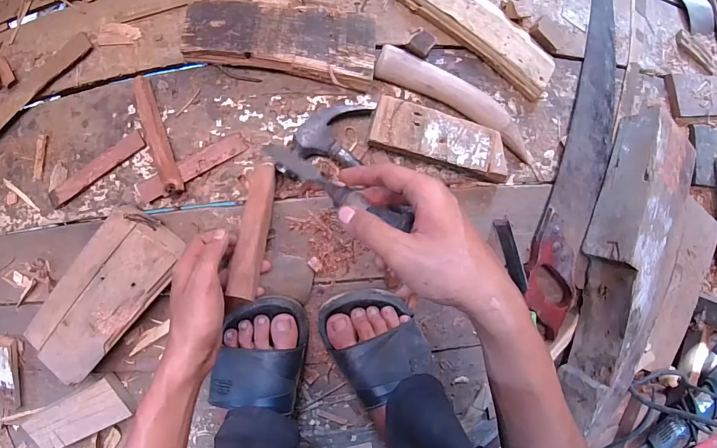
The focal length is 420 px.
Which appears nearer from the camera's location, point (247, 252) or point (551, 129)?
point (247, 252)

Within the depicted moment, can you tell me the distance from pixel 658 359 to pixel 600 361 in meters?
0.208

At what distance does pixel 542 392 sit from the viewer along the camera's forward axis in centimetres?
28.2

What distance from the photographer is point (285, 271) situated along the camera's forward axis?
1.596ft

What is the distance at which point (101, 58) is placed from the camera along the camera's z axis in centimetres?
44.0

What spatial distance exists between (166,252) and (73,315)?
0.150 meters

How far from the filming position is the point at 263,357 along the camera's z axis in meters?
0.458

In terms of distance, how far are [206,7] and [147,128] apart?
0.161 m

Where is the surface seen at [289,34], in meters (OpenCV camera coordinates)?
(-0.069, -0.216, 0.435)

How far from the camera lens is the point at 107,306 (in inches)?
16.27

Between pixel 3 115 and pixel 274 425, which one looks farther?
pixel 3 115

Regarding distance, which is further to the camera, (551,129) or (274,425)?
(551,129)

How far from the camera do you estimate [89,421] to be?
1.461ft

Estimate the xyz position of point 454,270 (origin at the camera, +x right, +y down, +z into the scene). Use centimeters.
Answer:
(6.7, 3.1, 28.4)

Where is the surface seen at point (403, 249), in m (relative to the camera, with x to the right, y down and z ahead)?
(0.032, 0.018, 0.294)

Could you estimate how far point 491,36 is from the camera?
470mm

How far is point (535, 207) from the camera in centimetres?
53.1

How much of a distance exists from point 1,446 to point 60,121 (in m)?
0.570

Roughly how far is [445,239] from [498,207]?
0.858 feet

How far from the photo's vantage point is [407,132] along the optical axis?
461 millimetres

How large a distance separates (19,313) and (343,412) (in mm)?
490
